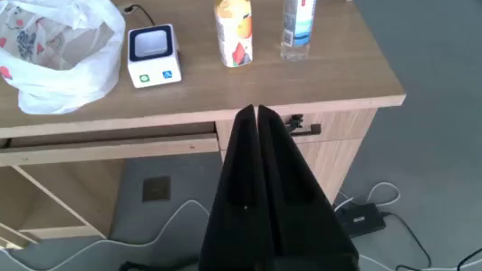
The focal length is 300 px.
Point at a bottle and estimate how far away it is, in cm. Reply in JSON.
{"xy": [232, 4], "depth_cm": 50.4}
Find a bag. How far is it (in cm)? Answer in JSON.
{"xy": [48, 32], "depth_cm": 68.4}
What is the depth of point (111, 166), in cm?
118.6
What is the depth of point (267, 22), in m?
0.717
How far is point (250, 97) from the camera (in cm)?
57.9
